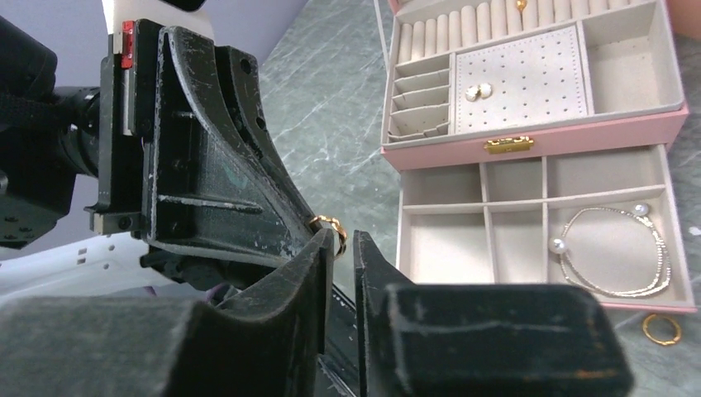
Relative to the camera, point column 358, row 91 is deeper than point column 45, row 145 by 30 centimetres.
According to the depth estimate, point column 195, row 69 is 16 centimetres from the camera.
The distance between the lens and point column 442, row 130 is 33 centimetres.
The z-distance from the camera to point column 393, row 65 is 38 centimetres.
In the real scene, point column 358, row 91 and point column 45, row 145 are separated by 37 centimetres, point to point.
